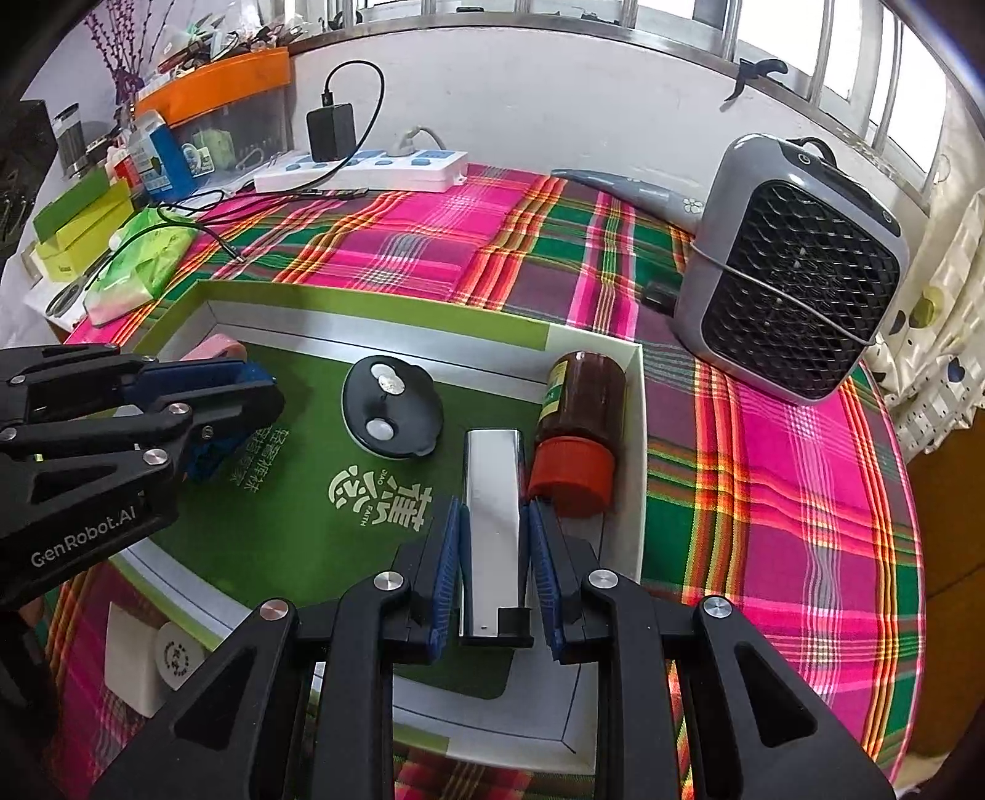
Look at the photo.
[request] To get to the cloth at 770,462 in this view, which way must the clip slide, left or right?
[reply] Right
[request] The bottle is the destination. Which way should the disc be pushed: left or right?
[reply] Right
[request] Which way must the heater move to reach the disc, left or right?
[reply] Left
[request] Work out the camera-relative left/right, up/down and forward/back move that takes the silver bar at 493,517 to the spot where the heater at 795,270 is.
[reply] 13.6 centimeters right, 9.9 centimeters up, 0.2 centimeters back
